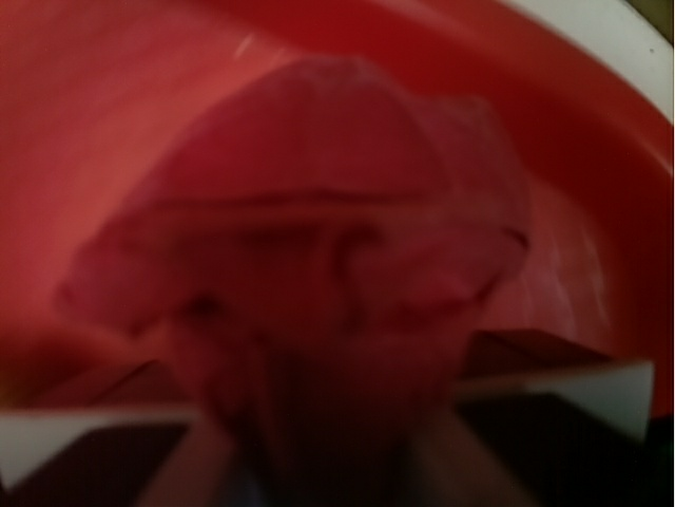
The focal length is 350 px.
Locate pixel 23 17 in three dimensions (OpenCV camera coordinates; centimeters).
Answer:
(-7.2, -5.8, 7.2)

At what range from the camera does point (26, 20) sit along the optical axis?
7.3 centimetres

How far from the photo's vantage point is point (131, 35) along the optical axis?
0.245ft

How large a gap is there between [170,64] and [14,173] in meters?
0.044

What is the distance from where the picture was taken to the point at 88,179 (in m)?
0.075

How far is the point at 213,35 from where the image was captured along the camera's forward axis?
76 mm

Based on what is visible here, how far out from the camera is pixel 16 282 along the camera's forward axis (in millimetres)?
73

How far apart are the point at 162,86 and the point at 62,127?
2.5 cm

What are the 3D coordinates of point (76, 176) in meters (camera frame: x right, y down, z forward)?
(-0.055, -0.018, 0.075)

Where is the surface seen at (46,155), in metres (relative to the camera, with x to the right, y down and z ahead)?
(-0.063, -0.024, 0.075)

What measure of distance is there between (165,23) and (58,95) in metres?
0.030

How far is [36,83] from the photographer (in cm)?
7.4

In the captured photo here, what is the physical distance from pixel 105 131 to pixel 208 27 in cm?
3.3

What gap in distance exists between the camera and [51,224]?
0.074 m

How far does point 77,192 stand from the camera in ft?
0.245

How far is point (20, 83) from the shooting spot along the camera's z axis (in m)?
0.074
